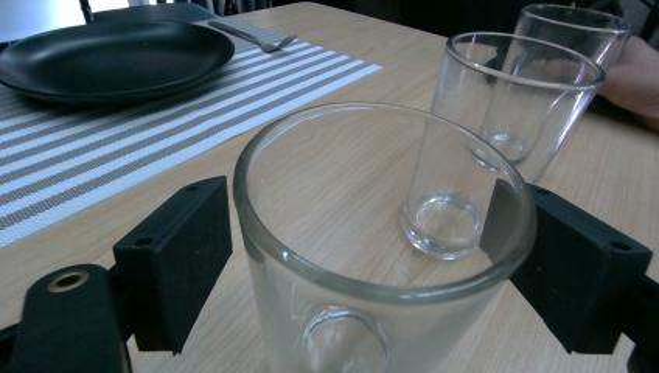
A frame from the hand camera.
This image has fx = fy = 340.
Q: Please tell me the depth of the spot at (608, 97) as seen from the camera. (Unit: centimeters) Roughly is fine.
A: Around 34 centimeters
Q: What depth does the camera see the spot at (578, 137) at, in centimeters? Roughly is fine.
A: Around 32 centimeters
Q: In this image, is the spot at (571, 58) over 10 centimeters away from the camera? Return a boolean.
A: True
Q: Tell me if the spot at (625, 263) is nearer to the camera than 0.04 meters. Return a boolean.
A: False
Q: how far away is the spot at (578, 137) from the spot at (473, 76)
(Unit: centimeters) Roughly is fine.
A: Around 25 centimeters
